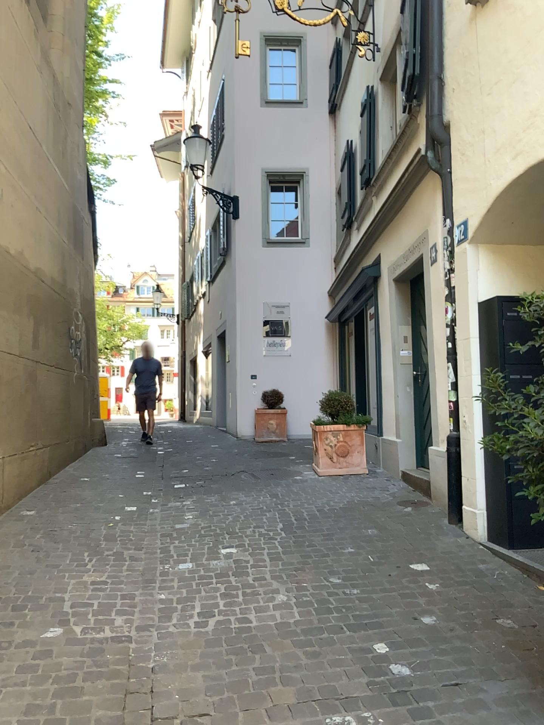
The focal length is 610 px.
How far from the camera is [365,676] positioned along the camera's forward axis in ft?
8.25

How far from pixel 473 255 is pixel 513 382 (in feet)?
8.09

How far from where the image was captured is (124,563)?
393 cm

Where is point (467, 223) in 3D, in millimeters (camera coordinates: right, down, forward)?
(1384, -973, 4328)

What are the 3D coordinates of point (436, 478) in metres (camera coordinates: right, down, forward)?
(1.33, 0.97, 4.97)

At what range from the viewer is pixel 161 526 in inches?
188

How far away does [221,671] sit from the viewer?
8.48ft

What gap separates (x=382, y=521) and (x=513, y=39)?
342 cm

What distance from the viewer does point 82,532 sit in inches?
180

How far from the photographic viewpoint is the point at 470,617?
304 centimetres

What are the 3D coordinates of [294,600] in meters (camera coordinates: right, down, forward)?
(0.12, 1.30, 3.30)

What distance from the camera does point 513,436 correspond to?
7.02 ft

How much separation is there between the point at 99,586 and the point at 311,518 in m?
1.89

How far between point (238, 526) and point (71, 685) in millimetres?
2317

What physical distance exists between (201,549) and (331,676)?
1.84m

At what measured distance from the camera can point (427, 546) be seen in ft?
13.5

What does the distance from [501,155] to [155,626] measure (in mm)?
3450

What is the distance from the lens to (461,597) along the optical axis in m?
3.29
